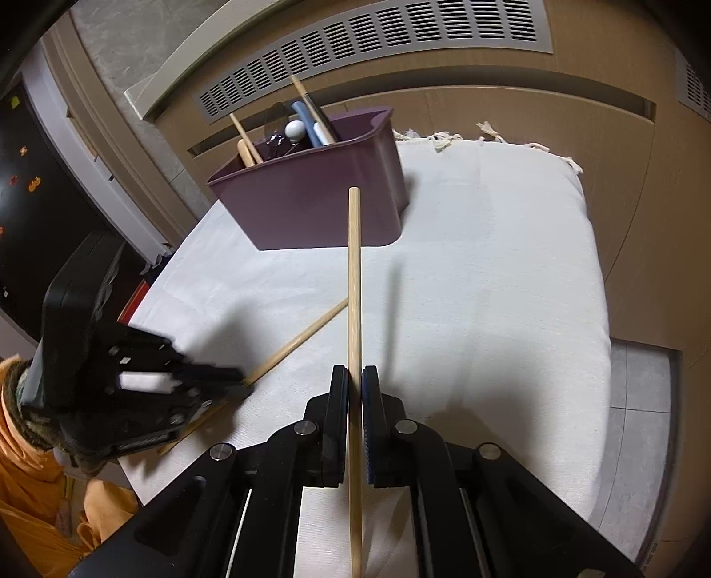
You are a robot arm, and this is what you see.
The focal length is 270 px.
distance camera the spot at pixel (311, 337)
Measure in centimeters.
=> approximately 21.3cm
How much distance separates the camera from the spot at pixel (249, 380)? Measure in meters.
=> approximately 0.206m
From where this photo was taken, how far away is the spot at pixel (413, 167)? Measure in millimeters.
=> approximately 305mm
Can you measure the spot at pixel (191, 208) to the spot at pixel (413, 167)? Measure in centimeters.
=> approximately 60.4cm
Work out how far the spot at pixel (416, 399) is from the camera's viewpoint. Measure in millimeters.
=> approximately 160mm
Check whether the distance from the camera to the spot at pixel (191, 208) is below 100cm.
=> yes
